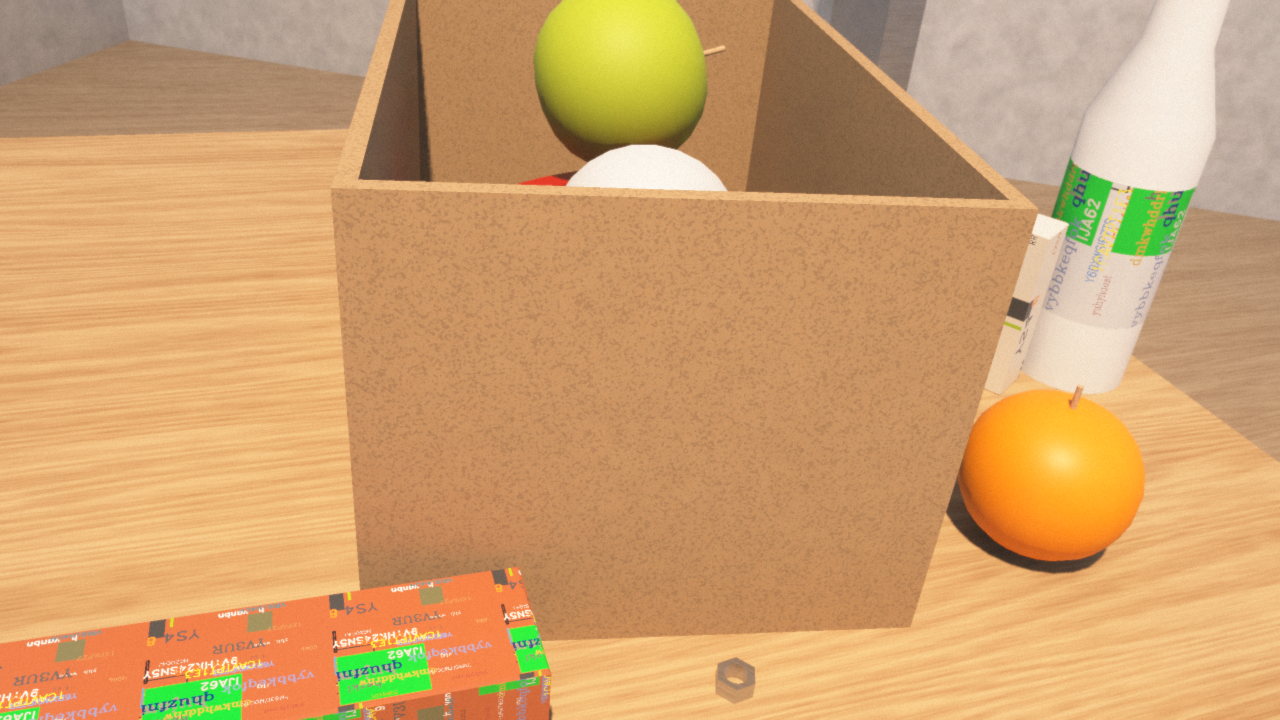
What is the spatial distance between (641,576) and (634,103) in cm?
19.1

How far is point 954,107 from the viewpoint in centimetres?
336.0

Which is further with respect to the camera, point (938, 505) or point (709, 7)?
point (709, 7)

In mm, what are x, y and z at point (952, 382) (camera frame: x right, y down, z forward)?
(100, 7, 331)

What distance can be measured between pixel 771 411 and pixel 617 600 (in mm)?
91

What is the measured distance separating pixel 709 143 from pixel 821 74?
0.12 meters

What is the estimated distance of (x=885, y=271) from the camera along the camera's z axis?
306mm

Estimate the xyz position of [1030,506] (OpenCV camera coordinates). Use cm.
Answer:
(15.0, 5.6, 39.6)

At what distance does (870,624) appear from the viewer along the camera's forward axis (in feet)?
1.26

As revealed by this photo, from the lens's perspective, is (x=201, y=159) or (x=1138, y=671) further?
(x=201, y=159)

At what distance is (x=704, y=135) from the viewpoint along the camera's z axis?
0.59 m

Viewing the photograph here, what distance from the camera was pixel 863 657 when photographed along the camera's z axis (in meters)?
0.37

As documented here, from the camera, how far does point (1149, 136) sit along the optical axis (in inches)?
18.84

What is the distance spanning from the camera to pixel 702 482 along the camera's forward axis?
1.112ft

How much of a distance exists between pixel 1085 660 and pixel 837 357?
0.542ft

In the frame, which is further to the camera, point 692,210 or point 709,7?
point 709,7

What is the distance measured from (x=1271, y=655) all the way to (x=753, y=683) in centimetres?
20.6

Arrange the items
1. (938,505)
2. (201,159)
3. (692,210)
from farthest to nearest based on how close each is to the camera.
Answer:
(201,159) > (938,505) > (692,210)

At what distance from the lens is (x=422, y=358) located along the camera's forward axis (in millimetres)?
301

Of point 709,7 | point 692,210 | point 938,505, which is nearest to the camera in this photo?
point 692,210

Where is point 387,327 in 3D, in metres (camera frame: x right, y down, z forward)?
(-0.072, -0.009, 0.294)

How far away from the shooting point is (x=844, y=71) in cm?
44.4

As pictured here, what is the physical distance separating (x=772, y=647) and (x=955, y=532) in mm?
112
